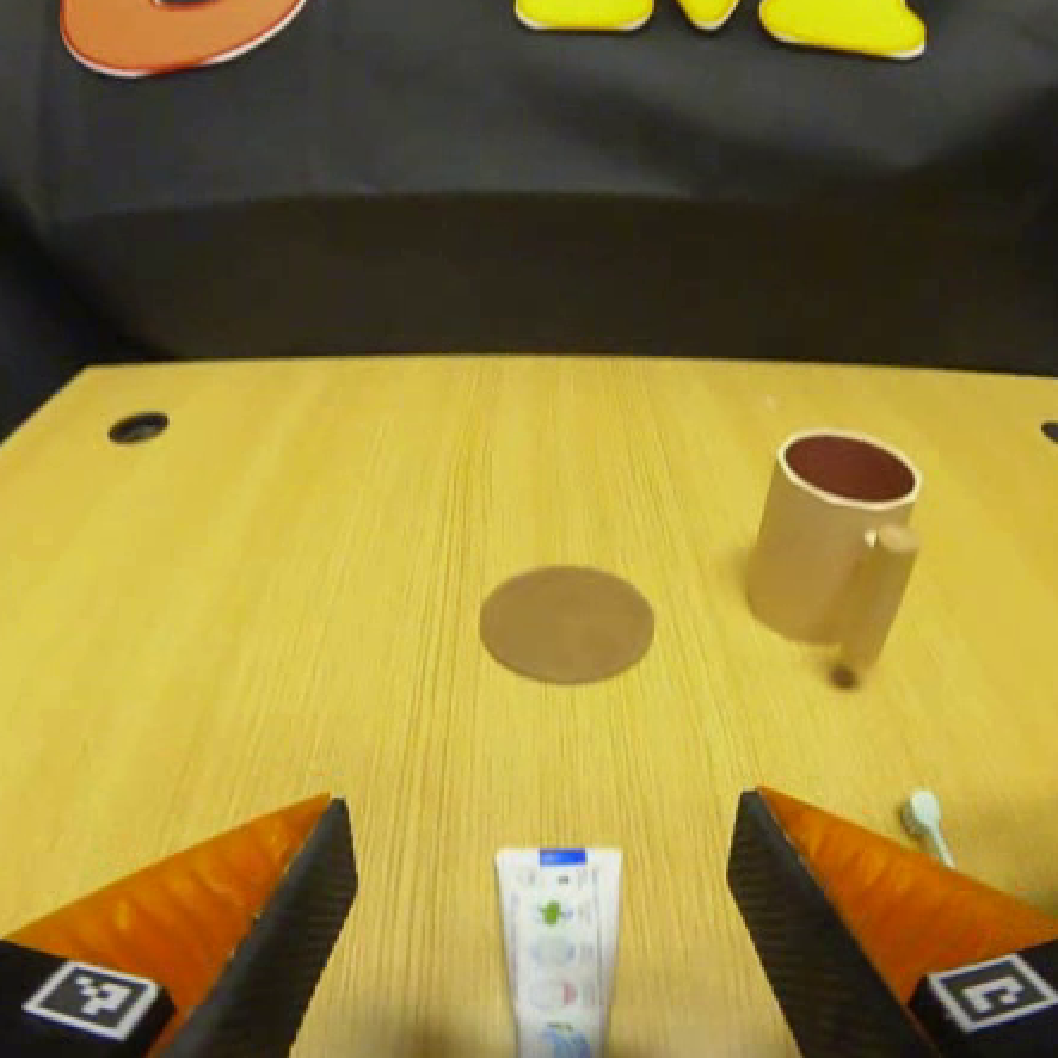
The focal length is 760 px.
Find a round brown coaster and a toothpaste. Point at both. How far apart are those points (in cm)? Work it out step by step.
Round brown coaster: at (567, 624), depth ≈ 38.3 cm
Toothpaste: at (557, 1006), depth ≈ 20.5 cm
Offset across the image ≈ 12.3 cm
Depth offset = 38.3 − 20.5 = 17.8 cm
Distance = √(offset across the image² + depth offset²) = √(12.3² + 17.8²) = 21.6 cm
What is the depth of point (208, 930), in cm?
9.1
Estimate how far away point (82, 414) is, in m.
0.568
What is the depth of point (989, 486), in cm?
50.5
